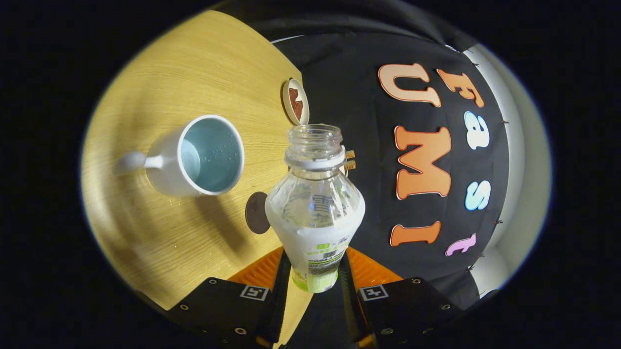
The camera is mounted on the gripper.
What distance is the black cloth wall at 361,159 from the camera at?
A) 99.4 cm
B) 67.6 cm
C) 146.1 cm
D) 46.0 cm
B)
I need to know: is the white cup at 198,157 nearer the camera than the dark round coaster at 255,213 is?
A) Yes
B) No
A)
Is the distance from the camera to pixel 340,104 smaller than the distance from the camera to pixel 260,270?
A) No
B) Yes
A)
